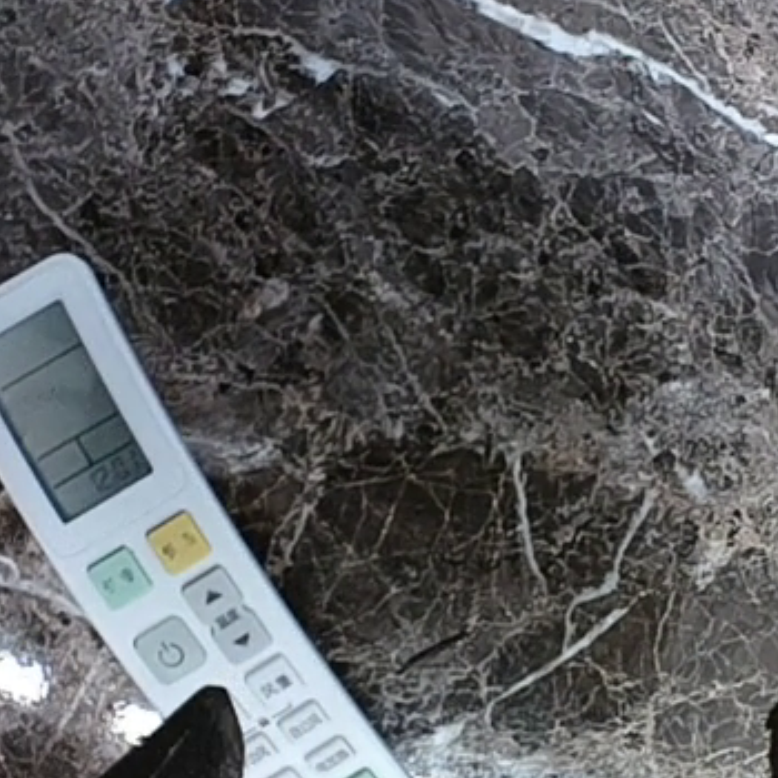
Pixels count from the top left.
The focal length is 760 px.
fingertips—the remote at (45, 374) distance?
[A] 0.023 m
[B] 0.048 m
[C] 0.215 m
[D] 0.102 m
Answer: D
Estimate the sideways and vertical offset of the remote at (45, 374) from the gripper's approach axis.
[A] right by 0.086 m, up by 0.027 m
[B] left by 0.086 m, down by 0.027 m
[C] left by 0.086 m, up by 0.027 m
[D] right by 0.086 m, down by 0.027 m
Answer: C
